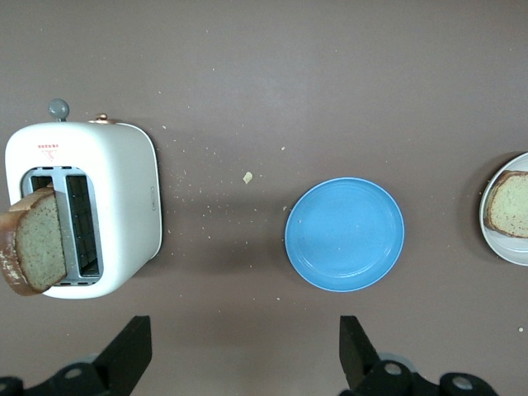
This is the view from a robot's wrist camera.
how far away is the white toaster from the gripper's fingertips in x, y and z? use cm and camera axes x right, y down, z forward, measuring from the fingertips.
(-17.5, -5.6, 22.5)
